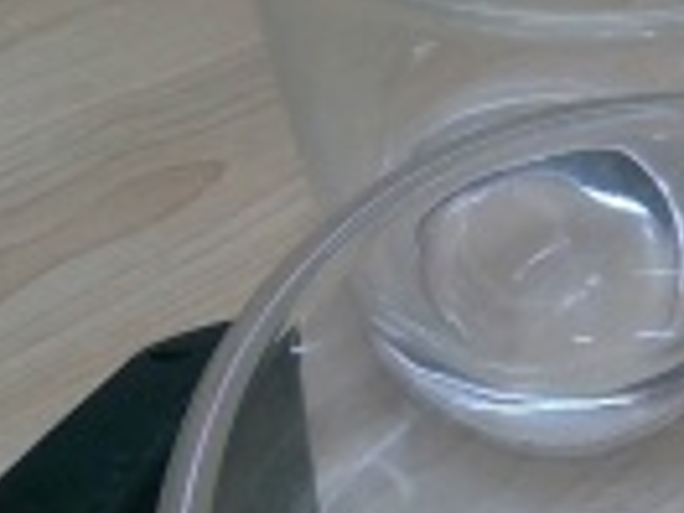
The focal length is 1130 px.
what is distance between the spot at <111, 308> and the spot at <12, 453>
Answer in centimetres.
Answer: ~2.7 cm
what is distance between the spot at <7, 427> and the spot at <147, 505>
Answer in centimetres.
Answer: ~10.7 cm
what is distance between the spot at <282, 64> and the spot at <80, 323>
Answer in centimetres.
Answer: ~7.1 cm
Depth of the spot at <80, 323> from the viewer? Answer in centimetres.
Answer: ~18.8 cm
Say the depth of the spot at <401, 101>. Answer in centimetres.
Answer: ~10.3 cm
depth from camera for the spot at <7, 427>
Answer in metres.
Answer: ~0.178 m
